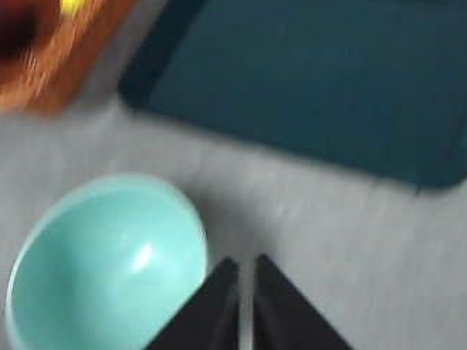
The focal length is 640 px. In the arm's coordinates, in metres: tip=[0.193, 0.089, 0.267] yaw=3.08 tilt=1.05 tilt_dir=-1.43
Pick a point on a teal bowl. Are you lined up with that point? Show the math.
Teal bowl: at (105, 279)
Going straight down, the gripper lands: below the image
Offset right in the image ≈ -0.170 m
Offset up in the image ≈ 0.114 m
Image right, in the arm's axes = (cos(yaw), sin(yaw)) = (cos(3.08), sin(3.08)) = (-0.998, 0.062)
Image up, in the arm's axes = (-sin(yaw), cos(yaw)) = (-0.062, -0.998)
Move = offset right * image right + offset up * image up = -0.170 * (-0.998, 0.062) + 0.114 * (-0.062, -0.998) = (0.163, -0.124) m
Target = tip + move = (0.193, 0.089) + (0.163, -0.124) = (0.356, -0.035) m
Length of the move = sqrt(0.163^2 + (-0.124)^2) = 0.205 m
Lined up (within 0.02 m)? 0.205 >= 0.02, so no
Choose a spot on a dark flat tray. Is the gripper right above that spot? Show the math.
Dark flat tray: at (325, 63)
Going straight down, the gripper lands: below the image
Offset right in the image ≈ -0.017 m
Offset up in the image ≈ 0.257 m
Image right, in the arm's axes = (cos(yaw), sin(yaw)) = (cos(3.08), sin(3.08)) = (-0.998, 0.062)
Image up, in the arm's axes = (-sin(yaw), cos(yaw)) = (-0.062, -0.998)
Move = offset right * image right + offset up * image up = -0.017 * (-0.998, 0.062) + 0.257 * (-0.062, -0.998) = (0.001, -0.258) m
Target = tip + move = (0.193, 0.089) + (0.001, -0.258) = (0.194, -0.169) m
Length of the move = sqrt(0.001^2 + (-0.258)^2) = 0.258 m
Lined up (within 0.02 m)? 0.258 >= 0.02, so no
